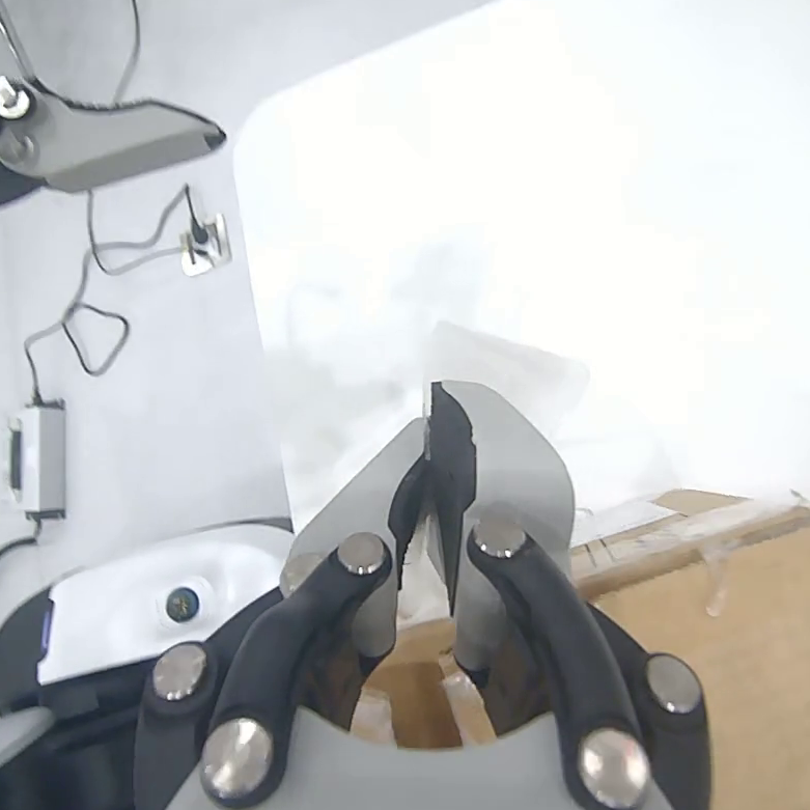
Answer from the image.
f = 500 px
Question: What's the overall length of the power adapter in mm? Return JSON.
Answer: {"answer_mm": 276}

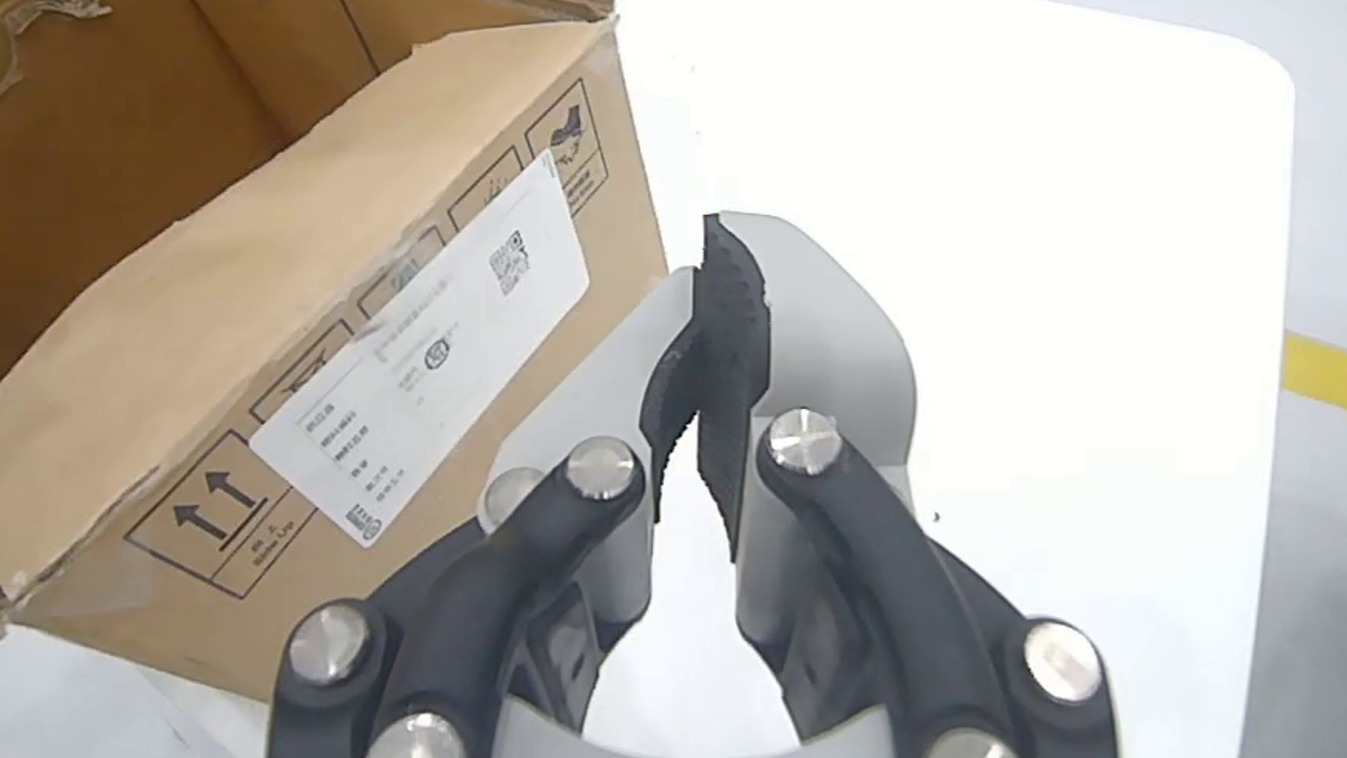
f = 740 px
Question: What's the overall length of the white label in mm? Return JSON.
Answer: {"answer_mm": 123}

